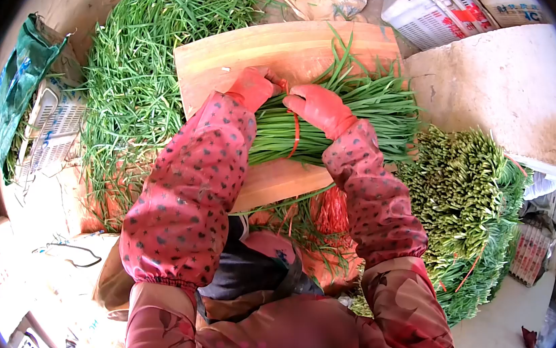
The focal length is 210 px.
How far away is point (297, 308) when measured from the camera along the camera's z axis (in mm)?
240

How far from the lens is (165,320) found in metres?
0.13

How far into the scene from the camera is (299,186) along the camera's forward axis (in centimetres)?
45.1

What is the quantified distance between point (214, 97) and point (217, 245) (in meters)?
0.18

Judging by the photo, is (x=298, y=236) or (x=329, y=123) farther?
(x=298, y=236)

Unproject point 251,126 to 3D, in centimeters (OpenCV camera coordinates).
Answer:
(-3.9, -6.9, 29.2)

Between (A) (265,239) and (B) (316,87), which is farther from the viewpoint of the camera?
(A) (265,239)

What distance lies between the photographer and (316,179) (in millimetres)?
461

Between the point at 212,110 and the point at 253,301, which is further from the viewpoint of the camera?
the point at 253,301

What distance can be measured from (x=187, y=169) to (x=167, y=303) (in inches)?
5.85

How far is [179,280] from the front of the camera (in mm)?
175

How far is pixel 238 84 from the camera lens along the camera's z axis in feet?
0.96

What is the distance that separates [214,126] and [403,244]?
303 millimetres

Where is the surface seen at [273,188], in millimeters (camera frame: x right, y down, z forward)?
(-10, 30, 436)

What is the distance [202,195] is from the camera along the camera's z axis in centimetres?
23.3

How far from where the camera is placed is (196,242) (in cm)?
20.9

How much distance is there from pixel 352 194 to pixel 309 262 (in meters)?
0.60

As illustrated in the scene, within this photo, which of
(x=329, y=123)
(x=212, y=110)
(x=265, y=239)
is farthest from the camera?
(x=265, y=239)

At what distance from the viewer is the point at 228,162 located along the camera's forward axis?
10.21 inches

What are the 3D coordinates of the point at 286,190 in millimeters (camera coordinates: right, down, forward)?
(18, 36, 443)

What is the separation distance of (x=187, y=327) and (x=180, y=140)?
0.22 metres

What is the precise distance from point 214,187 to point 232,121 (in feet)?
0.28

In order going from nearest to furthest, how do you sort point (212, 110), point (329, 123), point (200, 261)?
point (200, 261)
point (212, 110)
point (329, 123)
